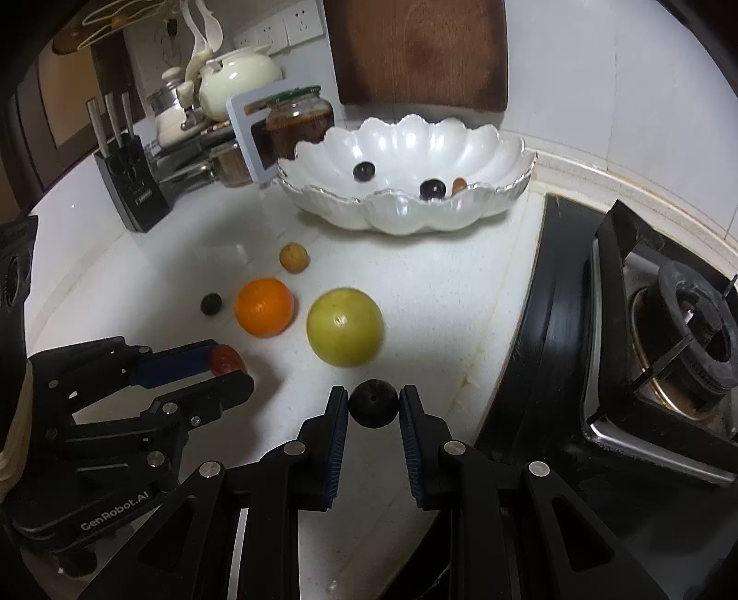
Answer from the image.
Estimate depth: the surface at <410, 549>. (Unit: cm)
10.6 cm
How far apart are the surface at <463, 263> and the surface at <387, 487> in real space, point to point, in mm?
180 mm
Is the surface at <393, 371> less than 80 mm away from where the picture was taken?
no
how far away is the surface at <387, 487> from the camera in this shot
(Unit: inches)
5.1 in
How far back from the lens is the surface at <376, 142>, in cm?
35.9 cm
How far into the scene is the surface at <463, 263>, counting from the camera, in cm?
22.9 cm
